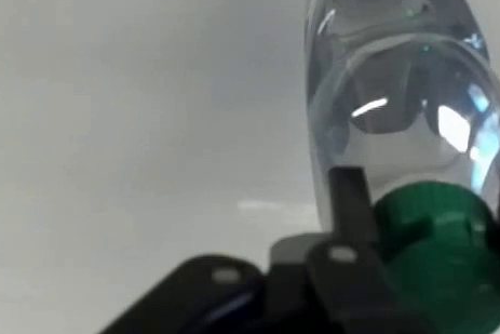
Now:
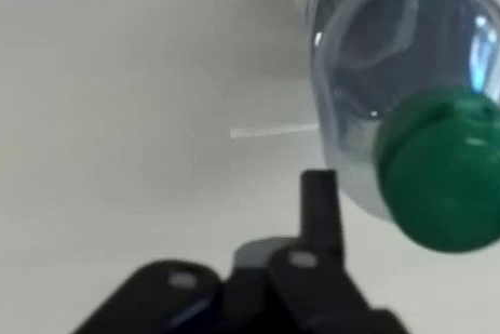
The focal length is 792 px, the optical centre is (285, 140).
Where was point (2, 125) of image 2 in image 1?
out of view
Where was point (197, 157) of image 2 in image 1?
[173, 46]
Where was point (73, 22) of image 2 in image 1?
out of view
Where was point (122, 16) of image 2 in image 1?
out of view
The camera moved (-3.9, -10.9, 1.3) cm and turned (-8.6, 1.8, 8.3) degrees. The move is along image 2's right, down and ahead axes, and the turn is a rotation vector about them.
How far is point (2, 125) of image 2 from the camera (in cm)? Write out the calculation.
Same point in image 1: out of view, so can't triangulate
Depth: about 38.2 cm
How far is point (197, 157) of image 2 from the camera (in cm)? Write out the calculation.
Same point in image 1: (173, 46)
Lens distortion: small
With the camera's turn undone = (173, 46) rotated by (8.6, -1.8, -8.3) degrees = (122, -58)
Parallax in y = -58 - 157 = -215 px
Pixels from centre = -58 - 140 = -198 px
Depth = (focal length * move down - pixels from centre * move ahead) / parallax = (792 * (-10.9) - (-198) * 1.3) / (-215) = (-8632.8 - (-257.4)) / (-215) = -8375.4 / (-215) = 39.0 cm
